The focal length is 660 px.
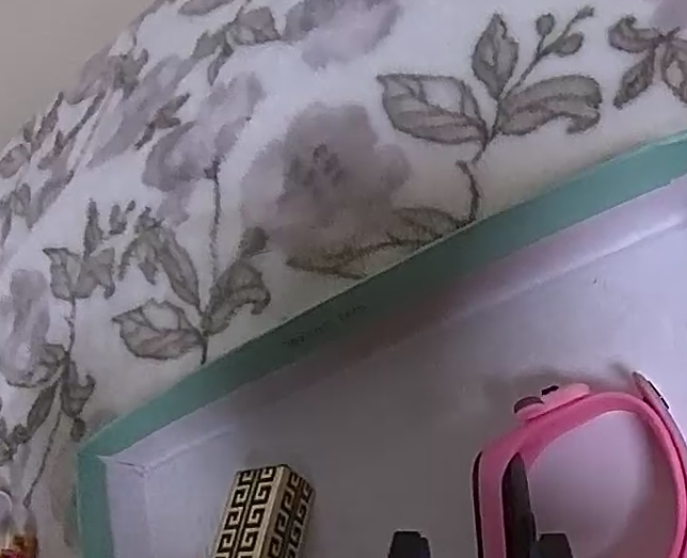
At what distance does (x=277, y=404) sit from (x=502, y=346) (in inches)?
3.01

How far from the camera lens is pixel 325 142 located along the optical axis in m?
0.237

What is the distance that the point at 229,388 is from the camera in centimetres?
19.9

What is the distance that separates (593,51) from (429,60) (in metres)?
0.060

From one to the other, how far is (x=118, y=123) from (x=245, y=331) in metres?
0.183

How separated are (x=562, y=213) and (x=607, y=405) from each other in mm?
46

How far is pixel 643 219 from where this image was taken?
0.150 m

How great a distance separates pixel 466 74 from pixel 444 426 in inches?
4.60

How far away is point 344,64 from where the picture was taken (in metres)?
0.248

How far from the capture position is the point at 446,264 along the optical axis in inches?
6.37

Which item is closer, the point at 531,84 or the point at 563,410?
the point at 563,410

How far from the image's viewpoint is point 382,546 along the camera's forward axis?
0.546ft

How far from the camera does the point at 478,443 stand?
6.32 inches

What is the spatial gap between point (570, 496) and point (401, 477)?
4.7 centimetres

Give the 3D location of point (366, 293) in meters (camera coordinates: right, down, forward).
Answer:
(0.006, 0.004, 0.169)

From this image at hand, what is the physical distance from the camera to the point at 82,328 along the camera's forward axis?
299 mm

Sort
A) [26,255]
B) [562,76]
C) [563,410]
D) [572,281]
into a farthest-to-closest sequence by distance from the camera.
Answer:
[26,255], [562,76], [572,281], [563,410]

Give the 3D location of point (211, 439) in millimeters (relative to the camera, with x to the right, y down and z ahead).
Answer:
(-46, 53, 218)

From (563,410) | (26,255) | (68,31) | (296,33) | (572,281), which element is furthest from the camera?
(68,31)

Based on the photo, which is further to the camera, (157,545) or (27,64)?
(27,64)

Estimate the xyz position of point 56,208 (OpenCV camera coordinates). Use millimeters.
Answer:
(-167, -45, 353)

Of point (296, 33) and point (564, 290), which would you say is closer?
point (564, 290)

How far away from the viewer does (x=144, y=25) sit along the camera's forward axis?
0.379 meters
